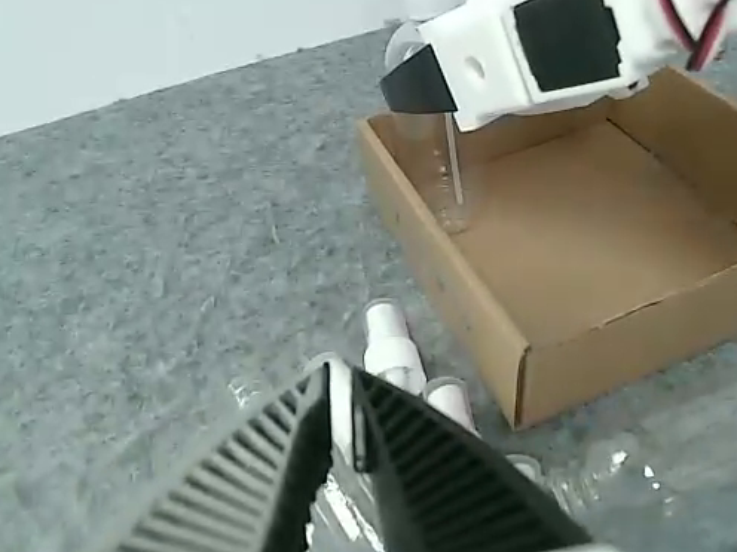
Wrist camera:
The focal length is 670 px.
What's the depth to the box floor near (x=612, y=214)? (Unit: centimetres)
It's about 35.6 centimetres away.
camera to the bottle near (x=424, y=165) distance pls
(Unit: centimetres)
The camera is 36.6 centimetres from the bottle near (x=424, y=165).
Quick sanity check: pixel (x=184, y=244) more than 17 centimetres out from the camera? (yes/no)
yes
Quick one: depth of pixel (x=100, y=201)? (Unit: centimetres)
Around 43.3 centimetres.
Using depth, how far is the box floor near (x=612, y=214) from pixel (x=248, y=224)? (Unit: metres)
I get 0.205 metres.
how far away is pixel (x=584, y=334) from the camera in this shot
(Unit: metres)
0.237 metres or so.
